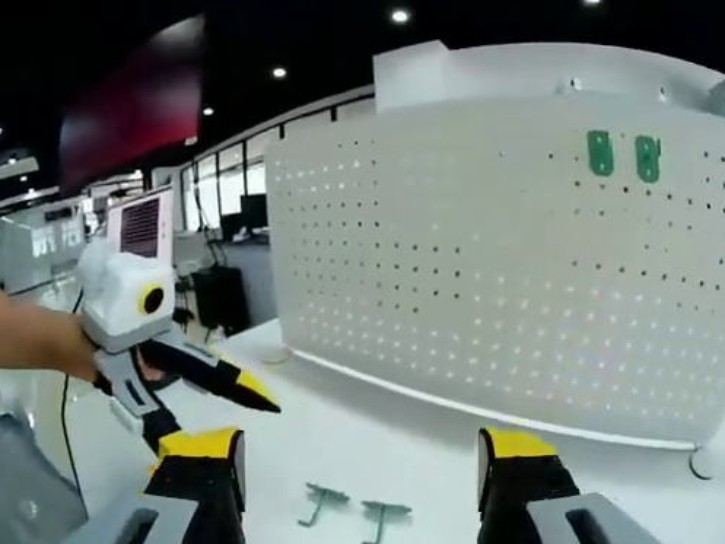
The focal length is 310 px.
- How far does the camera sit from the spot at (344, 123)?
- 0.369 meters
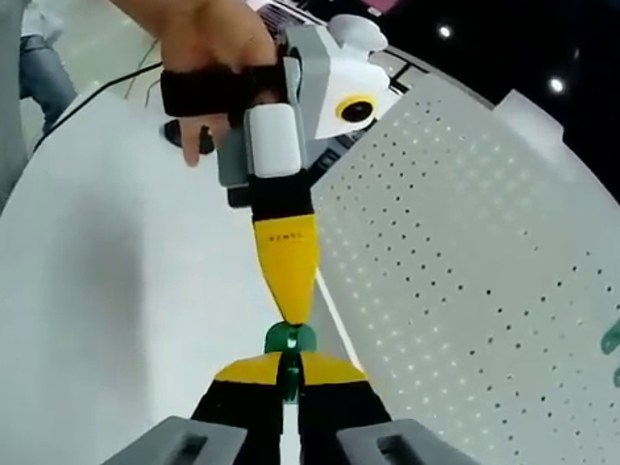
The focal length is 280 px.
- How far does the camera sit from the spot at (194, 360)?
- 0.204 meters
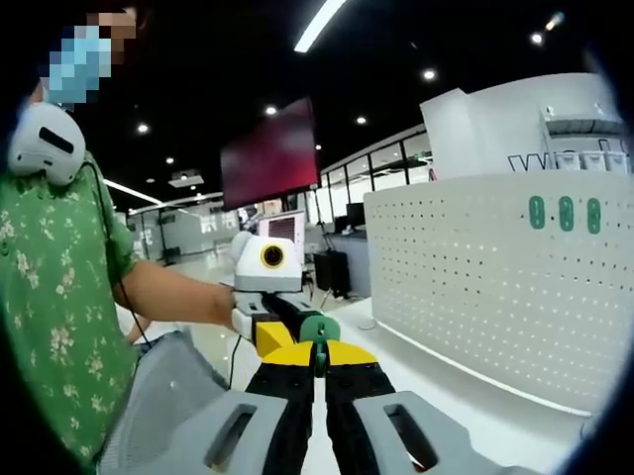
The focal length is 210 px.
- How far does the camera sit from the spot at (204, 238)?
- 4.892 meters
